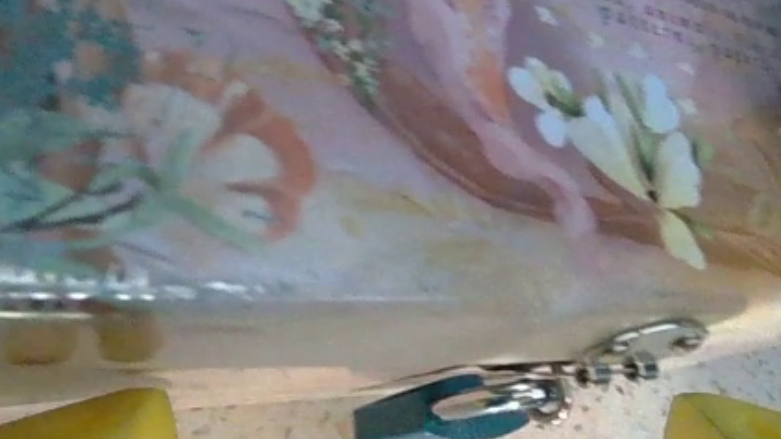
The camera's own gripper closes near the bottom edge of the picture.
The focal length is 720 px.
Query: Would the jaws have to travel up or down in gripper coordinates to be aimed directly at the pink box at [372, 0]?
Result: Move up.
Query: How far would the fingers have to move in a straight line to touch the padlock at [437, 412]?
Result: 0.9 inches from the fingertips.
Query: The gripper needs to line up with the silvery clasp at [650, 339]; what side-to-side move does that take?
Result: Roughly 1.2 inches right.
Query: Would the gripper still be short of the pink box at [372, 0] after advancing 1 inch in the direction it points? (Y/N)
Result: N
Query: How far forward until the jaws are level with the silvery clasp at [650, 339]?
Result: The silvery clasp at [650, 339]: 0.4 inches.
